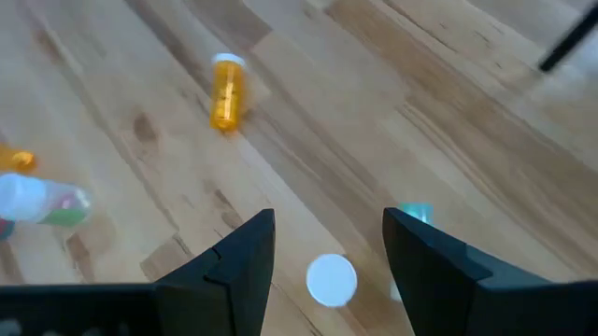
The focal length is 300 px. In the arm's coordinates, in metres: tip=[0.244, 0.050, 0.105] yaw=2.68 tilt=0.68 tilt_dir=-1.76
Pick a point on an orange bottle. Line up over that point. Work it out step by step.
Orange bottle: at (229, 92)
Going straight down, the gripper lands at: (354, 240)
Offset right in the image ≈ -0.098 m
Offset up in the image ≈ 0.123 m
Image right, in the arm's axes = (cos(yaw), sin(yaw)) = (cos(2.68), sin(2.68)) = (-0.895, 0.445)
Image up, in the arm's axes = (-sin(yaw), cos(yaw)) = (-0.445, -0.895)
Move = offset right · image right + offset up · image up = -0.098 · (-0.895, 0.445) + 0.123 · (-0.445, -0.895) = (0.033, -0.154) m
New position = tip + move = (0.244, 0.050) + (0.033, -0.154) = (0.277, -0.104) m
Distance to move = √(0.033² + (-0.154)²) = 0.157 m
Already lined up (within 0.02 m)? 0.157 ≥ 0.02, so no
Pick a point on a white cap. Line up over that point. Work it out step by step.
White cap: at (23, 191)
Going straight down, the gripper lands at: (354, 240)
Offset right in the image ≈ -0.222 m
Offset up in the image ≈ 0.031 m
Image right, in the arm's axes = (cos(yaw), sin(yaw)) = (cos(2.68), sin(2.68)) = (-0.895, 0.445)
Image up, in the arm's axes = (-sin(yaw), cos(yaw)) = (-0.445, -0.895)
Move = offset right · image right + offset up · image up = -0.222 · (-0.895, 0.445) + 0.031 · (-0.445, -0.895) = (0.185, -0.127) m
New position = tip + move = (0.244, 0.050) + (0.185, -0.127) = (0.429, -0.077) m
Distance to move = √(0.185² + (-0.127)²) = 0.224 m
Already lined up (within 0.02 m)? 0.224 ≥ 0.02, so no
